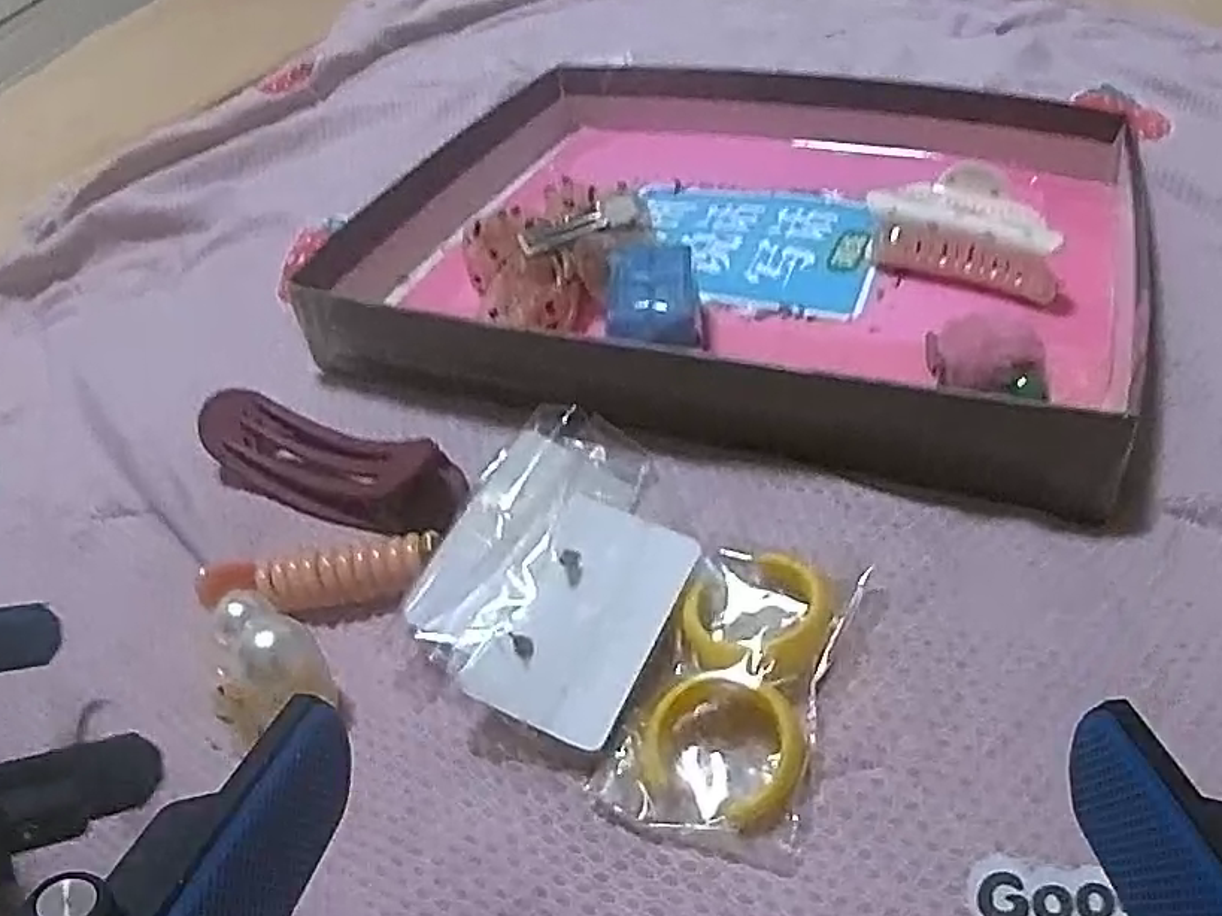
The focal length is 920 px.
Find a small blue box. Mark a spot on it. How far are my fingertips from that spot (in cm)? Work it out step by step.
Where the fingertips would meet: pixel (717, 711), depth ≈ 12.9 cm
Small blue box: pixel (655, 302), depth ≈ 30.2 cm
Ahead = object depth - fingertip depth = 30.2 - 12.9 = 17.3 cm
Right of the fingertips ≈ -1.9 cm
Down from the fingertips ≈ -8.9 cm
Straight-line distance = sqrt(ahead^2 + right^2 + down^2) = sqrt(17.3^2 + (-1.9)^2 + (-8.9)^2) = 19.5 cm
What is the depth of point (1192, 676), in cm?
20.7
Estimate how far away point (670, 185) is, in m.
0.420
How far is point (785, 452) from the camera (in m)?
0.277
